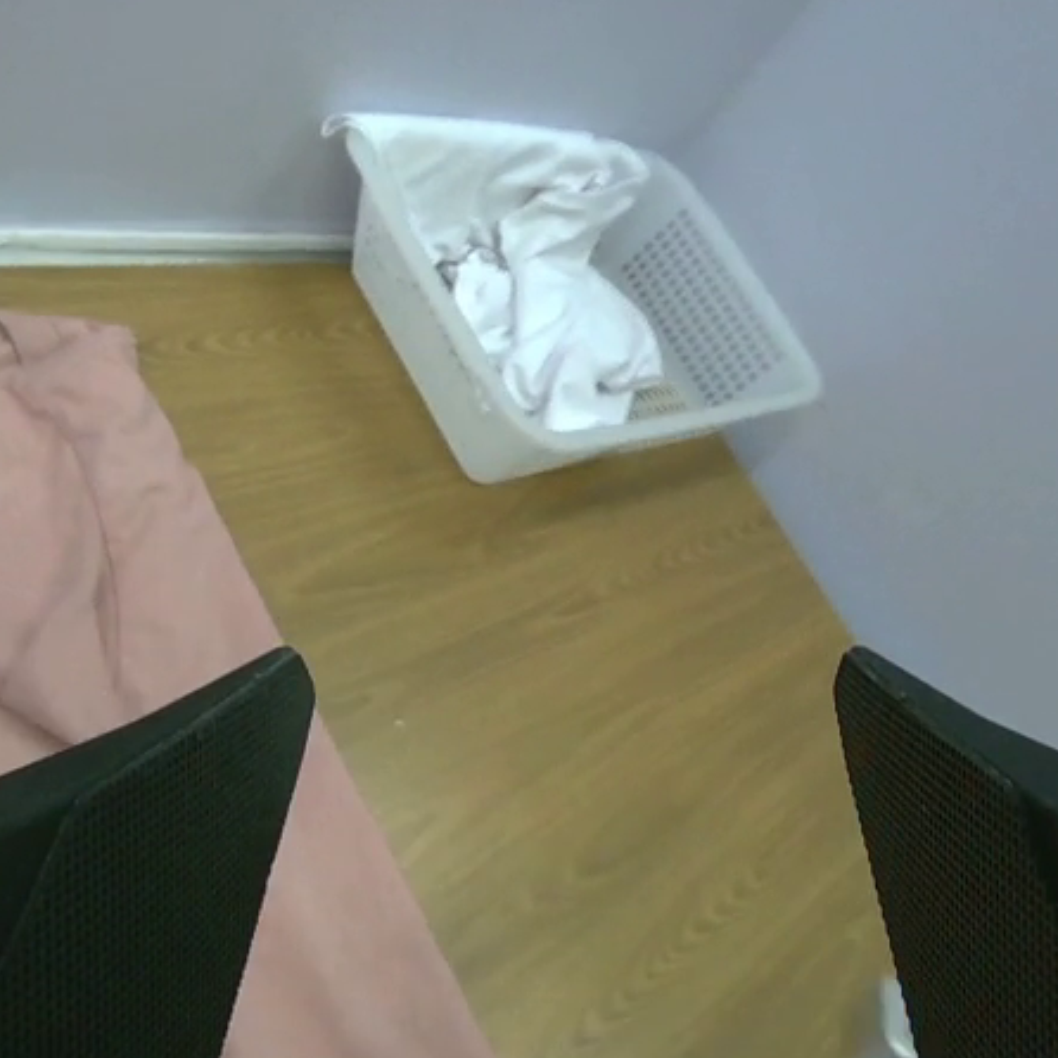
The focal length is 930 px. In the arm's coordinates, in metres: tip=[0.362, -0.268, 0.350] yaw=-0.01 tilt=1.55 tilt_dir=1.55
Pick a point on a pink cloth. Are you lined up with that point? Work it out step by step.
Pink cloth: pixel (43, 580)
Going straight down, the gripper lands at: (117, 1036)
Offset right in the picture ≈ -0.092 m
Offset up in the picture ≈ 0.184 m
Picture right, in the arm's axes = (cos(yaw), sin(yaw)) = (cos(-0.01), sin(-0.01)) = (1.000, -0.010)
Picture up, in the arm's axes = (-sin(yaw), cos(yaw)) = (0.010, 1.000)
Move = offset right × picture right + offset up × picture up = -0.092 × (1.000, -0.010) + 0.184 × (0.010, 1.000) = (-0.090, 0.185) m
Target = tip + move = (0.362, -0.268) + (-0.090, 0.185) = (0.272, -0.083) m
Length of the move = √((-0.090)² + 0.185²) = 0.206 m
Lined up (within 0.02 m)? 0.206 ≥ 0.02, so no
